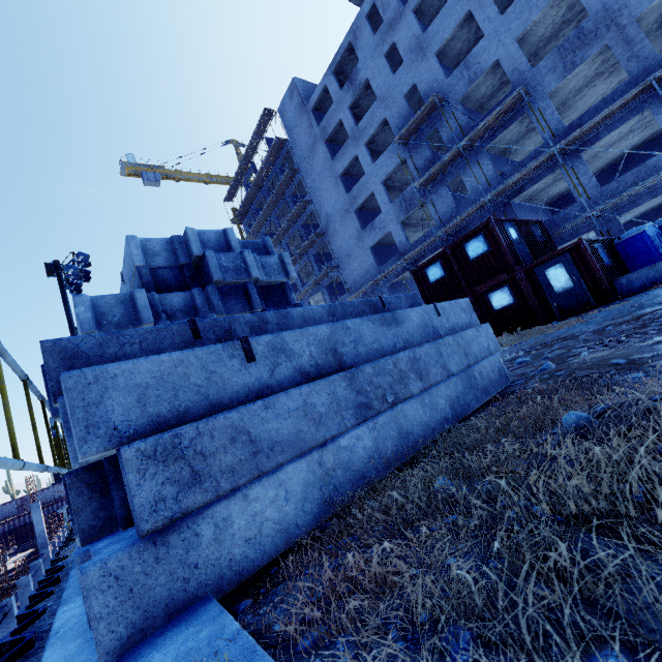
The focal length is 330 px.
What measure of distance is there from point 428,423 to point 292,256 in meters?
40.4

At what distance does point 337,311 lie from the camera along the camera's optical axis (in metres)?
3.52

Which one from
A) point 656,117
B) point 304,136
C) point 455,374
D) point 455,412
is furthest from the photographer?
point 304,136

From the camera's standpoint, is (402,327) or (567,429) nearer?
(567,429)

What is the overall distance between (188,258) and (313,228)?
37.9 m

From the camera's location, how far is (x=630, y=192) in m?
15.9

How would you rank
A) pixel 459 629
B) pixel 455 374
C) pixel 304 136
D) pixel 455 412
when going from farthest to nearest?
pixel 304 136 > pixel 455 374 > pixel 455 412 > pixel 459 629

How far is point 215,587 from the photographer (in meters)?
1.45

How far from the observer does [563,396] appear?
7.36 ft

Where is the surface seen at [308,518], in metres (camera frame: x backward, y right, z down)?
(-1.81, -0.12, 1.03)

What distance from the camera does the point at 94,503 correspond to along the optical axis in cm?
177

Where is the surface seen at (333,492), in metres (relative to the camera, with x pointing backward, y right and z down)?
(-1.96, 0.02, 0.96)

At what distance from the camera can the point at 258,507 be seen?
1.67 metres

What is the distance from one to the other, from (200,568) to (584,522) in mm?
1482

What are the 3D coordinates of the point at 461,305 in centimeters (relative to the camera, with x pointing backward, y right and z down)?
(-401, 158, -31)

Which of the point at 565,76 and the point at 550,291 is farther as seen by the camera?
the point at 565,76

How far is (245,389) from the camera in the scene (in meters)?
1.89

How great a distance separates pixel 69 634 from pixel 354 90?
35618 millimetres

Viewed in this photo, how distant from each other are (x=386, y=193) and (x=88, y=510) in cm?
3016

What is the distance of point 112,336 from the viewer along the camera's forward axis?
213cm

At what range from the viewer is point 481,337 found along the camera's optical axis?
391cm

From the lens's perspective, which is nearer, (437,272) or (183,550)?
(183,550)

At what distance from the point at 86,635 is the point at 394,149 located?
101 ft
